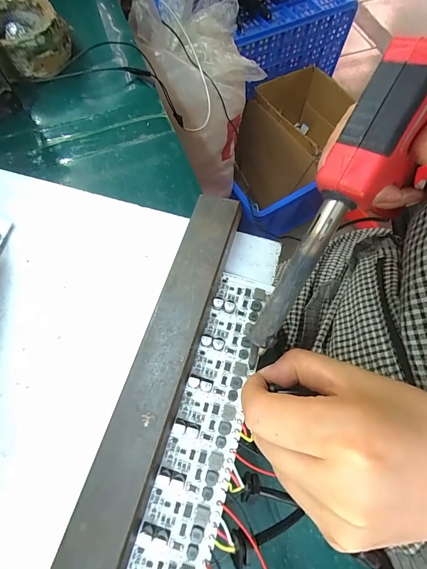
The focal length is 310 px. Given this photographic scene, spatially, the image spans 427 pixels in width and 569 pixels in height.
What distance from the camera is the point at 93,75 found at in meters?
0.305

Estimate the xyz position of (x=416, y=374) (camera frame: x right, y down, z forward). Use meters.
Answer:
(0.123, 0.054, 0.186)

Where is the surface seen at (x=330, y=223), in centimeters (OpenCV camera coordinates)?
(6.0, -3.2, 15.4)

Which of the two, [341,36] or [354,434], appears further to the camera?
[341,36]

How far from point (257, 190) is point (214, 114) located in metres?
0.410

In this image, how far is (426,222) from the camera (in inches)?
7.21

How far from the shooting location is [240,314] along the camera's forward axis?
196 millimetres

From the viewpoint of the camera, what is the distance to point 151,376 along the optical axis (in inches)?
6.71

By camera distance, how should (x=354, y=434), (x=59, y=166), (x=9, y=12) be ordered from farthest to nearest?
(x=9, y=12) > (x=59, y=166) > (x=354, y=434)

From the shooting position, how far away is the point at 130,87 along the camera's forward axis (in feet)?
1.029

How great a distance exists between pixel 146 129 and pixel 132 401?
0.809 ft

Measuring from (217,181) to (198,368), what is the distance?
65.9 centimetres

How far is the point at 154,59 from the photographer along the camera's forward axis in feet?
1.665

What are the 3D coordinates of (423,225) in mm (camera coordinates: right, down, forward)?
(131, -37, 186)

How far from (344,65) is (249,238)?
1.562 metres

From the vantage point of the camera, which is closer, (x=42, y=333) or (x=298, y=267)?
(x=298, y=267)

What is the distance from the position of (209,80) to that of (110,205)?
539 millimetres

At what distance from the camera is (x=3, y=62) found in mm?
290

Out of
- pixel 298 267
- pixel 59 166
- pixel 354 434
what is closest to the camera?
pixel 354 434

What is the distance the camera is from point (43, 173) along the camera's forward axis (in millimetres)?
275

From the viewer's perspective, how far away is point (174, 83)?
0.541m

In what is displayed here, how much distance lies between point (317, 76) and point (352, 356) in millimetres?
1086
